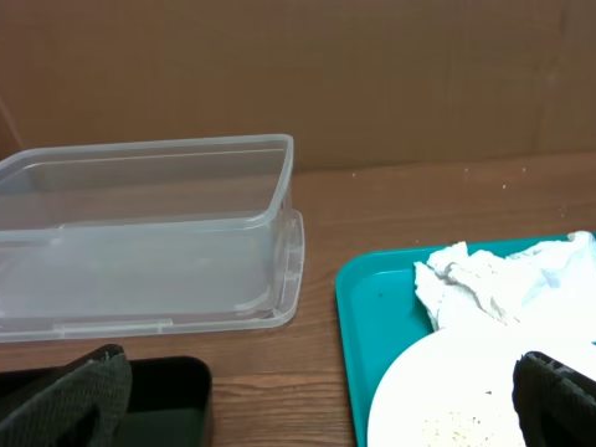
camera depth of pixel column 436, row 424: 9 in
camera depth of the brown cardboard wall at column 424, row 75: 21 in
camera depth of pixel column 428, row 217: 18 in
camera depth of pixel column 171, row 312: 14 in
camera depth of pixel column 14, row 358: 13 in
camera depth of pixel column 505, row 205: 19 in
